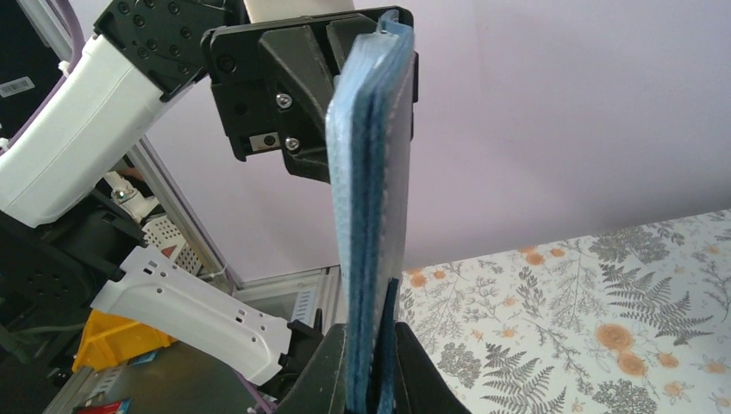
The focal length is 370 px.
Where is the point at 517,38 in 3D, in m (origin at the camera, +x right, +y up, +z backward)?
(0.211, 0.241, -0.515)

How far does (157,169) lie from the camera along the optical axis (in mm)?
649

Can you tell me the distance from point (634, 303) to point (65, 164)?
669 millimetres

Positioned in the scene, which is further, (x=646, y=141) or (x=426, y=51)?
(x=646, y=141)

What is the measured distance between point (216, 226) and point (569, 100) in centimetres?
65.9

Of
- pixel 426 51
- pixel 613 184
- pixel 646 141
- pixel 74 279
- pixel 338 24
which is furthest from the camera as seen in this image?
pixel 613 184

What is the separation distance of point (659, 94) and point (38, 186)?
0.754 m

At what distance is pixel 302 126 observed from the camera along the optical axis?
166 millimetres

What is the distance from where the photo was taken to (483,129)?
59.0 centimetres

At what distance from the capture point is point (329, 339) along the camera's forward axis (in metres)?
0.081

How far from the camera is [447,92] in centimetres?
56.1

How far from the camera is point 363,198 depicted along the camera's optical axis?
0.063 m

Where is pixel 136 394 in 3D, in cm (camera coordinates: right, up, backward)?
(-40.0, -32.0, -63.6)

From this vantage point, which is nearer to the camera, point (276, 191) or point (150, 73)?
point (150, 73)

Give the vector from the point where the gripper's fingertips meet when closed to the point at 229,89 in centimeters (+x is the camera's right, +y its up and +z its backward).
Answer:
(-6.5, 8.9, -7.3)

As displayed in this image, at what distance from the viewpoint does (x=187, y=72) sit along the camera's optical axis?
237 mm

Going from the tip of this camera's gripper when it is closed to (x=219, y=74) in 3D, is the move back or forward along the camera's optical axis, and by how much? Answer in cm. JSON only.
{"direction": "forward", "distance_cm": 6.8}

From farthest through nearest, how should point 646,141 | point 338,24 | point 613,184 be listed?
point 613,184, point 646,141, point 338,24

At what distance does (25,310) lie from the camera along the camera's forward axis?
159.5 centimetres

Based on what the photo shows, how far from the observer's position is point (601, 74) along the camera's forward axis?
536 mm

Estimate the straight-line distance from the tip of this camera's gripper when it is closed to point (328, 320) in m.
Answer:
0.586

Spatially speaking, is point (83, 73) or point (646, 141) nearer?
point (83, 73)

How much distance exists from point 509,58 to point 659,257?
15.03 inches

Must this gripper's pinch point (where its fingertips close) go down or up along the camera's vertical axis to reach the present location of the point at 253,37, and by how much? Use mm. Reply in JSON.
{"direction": "up", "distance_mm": 107}

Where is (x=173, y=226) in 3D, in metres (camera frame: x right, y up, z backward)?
(-0.553, -0.046, -1.052)

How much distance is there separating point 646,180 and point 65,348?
2157 millimetres

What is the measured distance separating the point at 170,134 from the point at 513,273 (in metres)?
0.626
